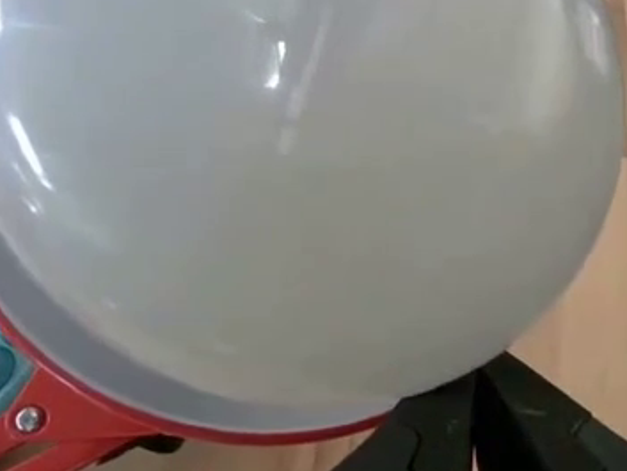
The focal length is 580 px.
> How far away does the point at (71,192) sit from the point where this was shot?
The distance from the camera to the point at (71,192) is 7.5 cm.
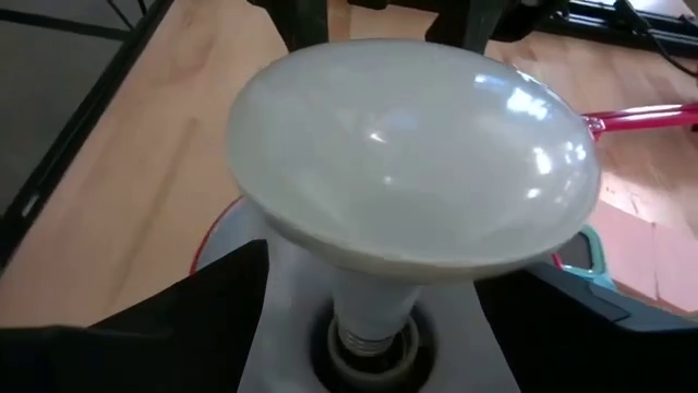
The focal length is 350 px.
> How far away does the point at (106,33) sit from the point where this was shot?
The distance from the camera to the point at (106,33) is 143.3 cm.
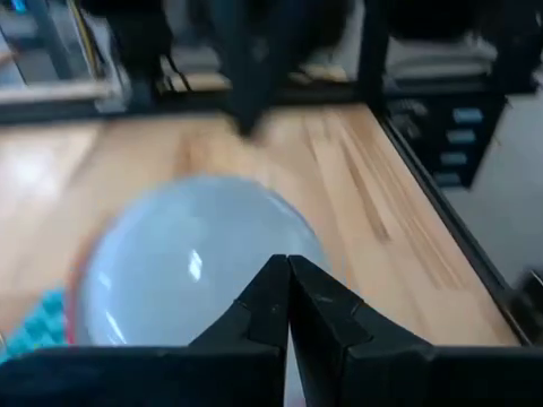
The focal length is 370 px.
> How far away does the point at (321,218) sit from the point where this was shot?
The distance from the camera to the point at (321,218) is 39.6 cm.
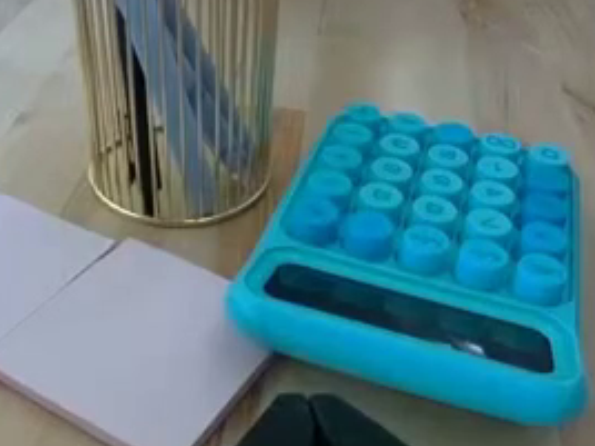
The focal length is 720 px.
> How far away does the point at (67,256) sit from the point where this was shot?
The distance from the camera to the point at (67,256) is 25.8 cm.
